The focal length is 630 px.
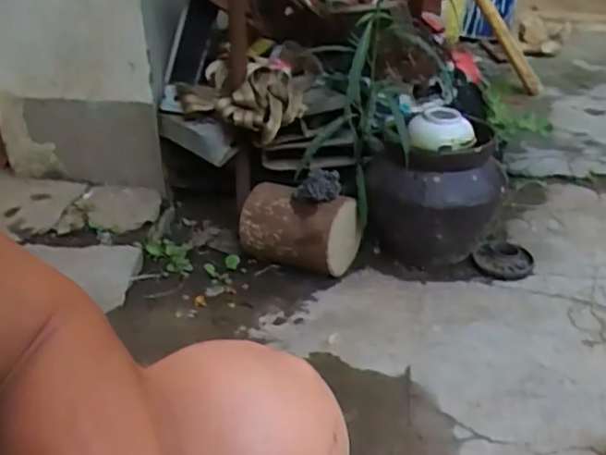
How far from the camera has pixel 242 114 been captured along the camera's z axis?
1152mm

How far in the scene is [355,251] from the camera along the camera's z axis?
4.154 ft

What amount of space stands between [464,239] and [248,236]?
40.5 centimetres

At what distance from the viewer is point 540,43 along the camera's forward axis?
2240 mm

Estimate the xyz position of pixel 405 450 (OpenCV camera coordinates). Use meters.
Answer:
(0.141, 0.308, 0.870)

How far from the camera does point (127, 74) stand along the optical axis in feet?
4.132

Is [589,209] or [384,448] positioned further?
[589,209]

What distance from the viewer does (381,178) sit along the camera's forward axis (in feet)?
4.004

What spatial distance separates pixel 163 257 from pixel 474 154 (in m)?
0.619

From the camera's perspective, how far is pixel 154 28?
3.968 ft

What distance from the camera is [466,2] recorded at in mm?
2037

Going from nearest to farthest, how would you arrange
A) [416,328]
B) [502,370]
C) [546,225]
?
[502,370], [416,328], [546,225]

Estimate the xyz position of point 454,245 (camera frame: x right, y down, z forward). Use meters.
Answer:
(0.282, 0.033, 1.173)

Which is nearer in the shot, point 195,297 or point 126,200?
point 195,297

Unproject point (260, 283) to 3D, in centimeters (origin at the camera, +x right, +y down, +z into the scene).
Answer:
(-8.2, 10.6, 119.9)

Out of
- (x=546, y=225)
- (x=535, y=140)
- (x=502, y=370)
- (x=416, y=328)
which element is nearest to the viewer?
(x=502, y=370)

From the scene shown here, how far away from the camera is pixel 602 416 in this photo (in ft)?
3.030

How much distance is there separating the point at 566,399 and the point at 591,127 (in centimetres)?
111.3

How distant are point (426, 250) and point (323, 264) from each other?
0.643 ft

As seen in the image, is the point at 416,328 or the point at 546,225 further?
the point at 546,225

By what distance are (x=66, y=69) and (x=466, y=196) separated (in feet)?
2.540

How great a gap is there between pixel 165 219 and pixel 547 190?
888mm

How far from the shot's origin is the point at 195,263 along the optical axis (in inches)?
48.62
